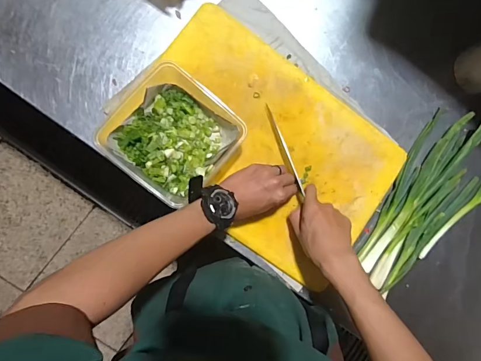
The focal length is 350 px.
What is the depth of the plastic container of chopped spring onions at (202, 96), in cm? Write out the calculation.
Edge pixels: (110, 99), (211, 182)
Physical size ~ 19.7 cm
Size in the image = sqrt((211 - 110)**2 + (182 - 99)**2) = 131 px
Depth = focal length * physical size / size in the image = 350 * 19.7 / 131 = 52.6 cm
